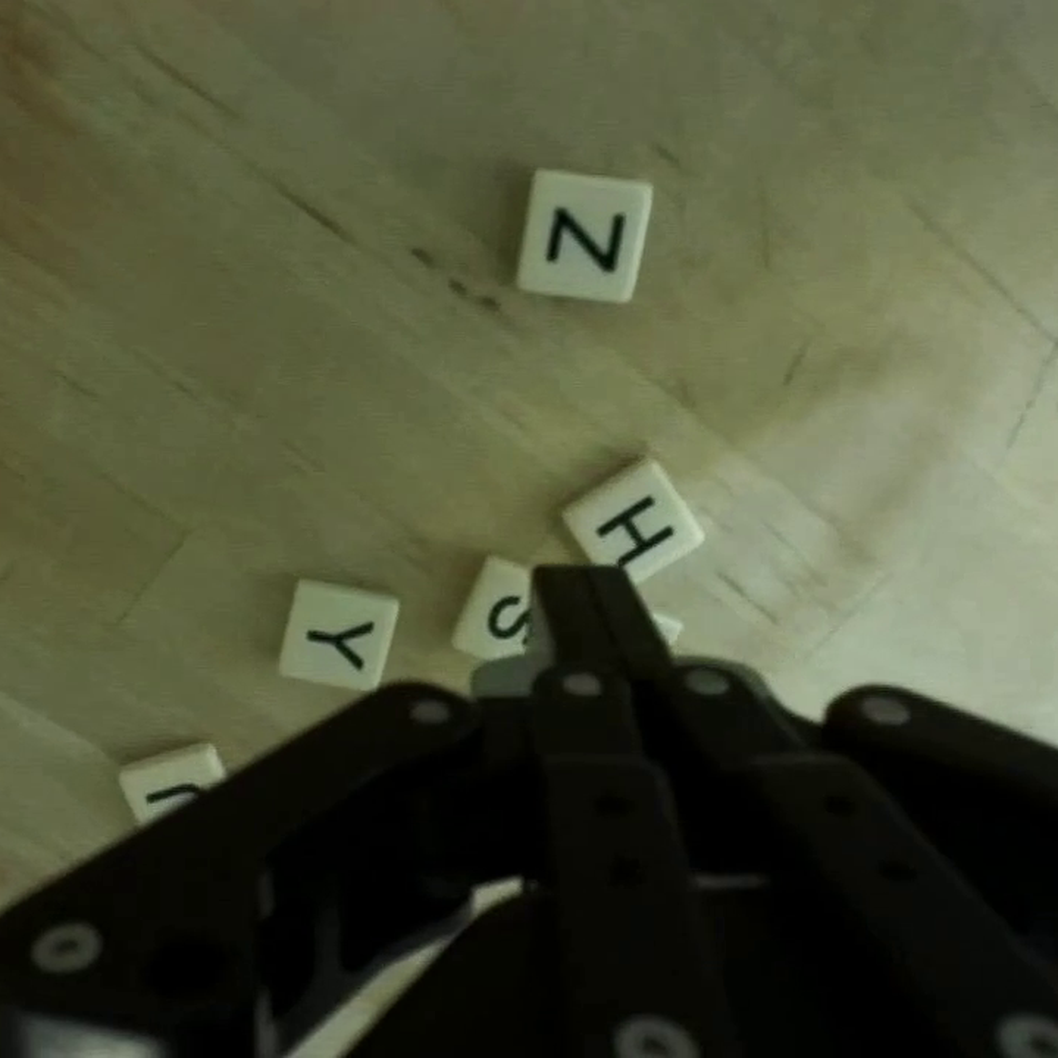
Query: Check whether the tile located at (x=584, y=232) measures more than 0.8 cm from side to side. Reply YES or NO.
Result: YES.
